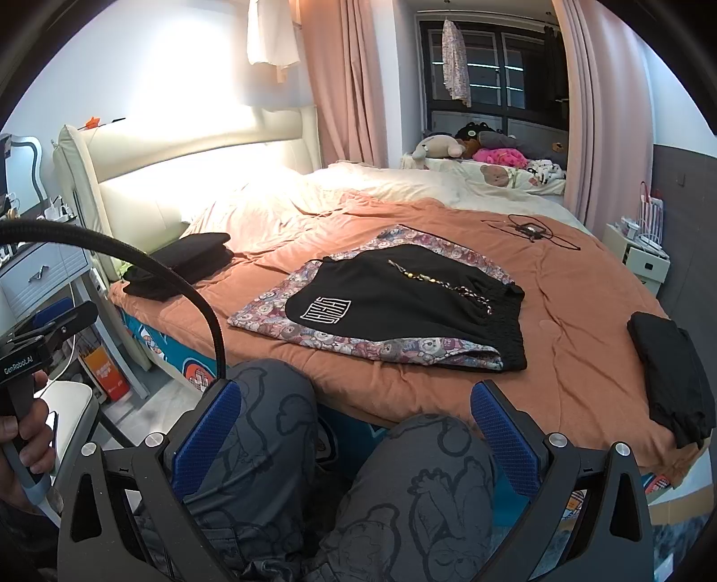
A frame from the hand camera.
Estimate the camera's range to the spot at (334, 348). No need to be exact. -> The camera is 38 centimetres from the spot at (334, 348).
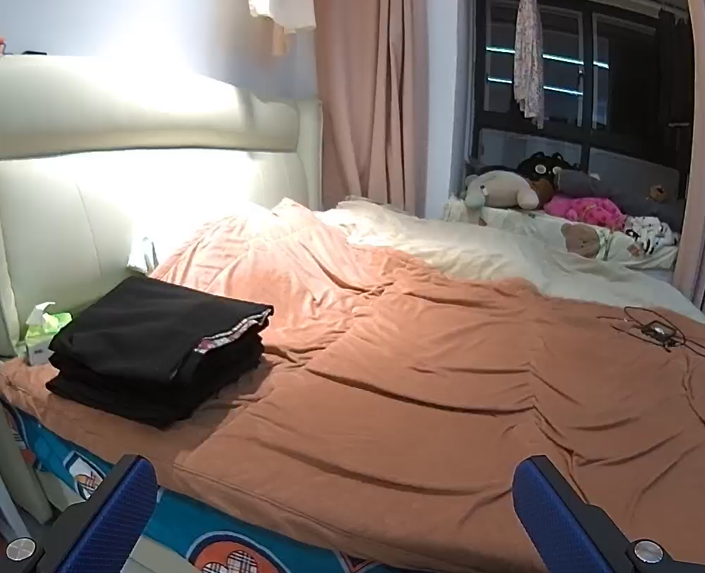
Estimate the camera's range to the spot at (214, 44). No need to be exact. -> The camera is 130 centimetres from the spot at (214, 44).
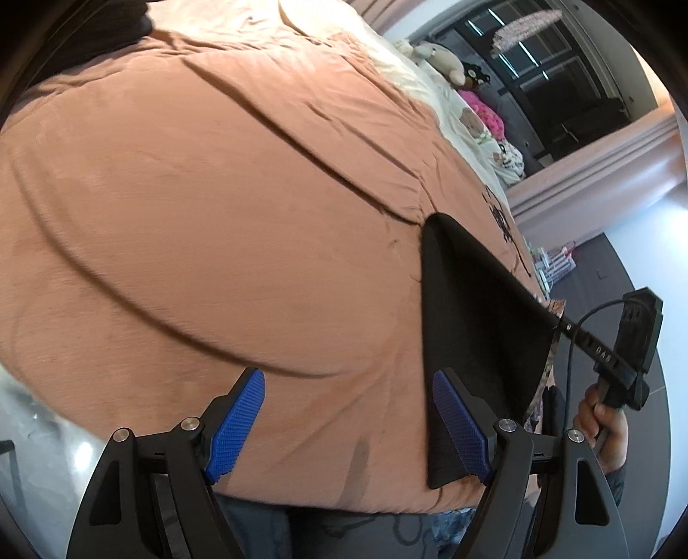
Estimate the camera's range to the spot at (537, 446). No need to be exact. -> The camera is 6 centimetres from the spot at (537, 446).
